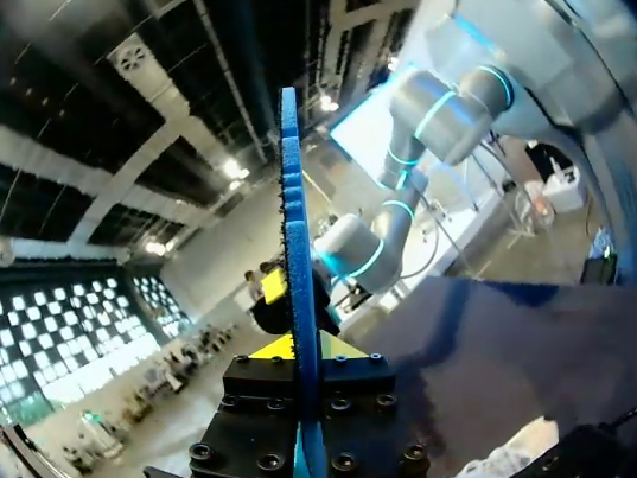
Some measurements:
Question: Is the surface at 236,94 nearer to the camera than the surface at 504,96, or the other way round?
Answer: surface at 504,96

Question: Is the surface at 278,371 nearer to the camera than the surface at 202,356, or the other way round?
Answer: surface at 278,371

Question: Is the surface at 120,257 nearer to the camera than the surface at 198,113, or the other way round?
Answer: surface at 198,113

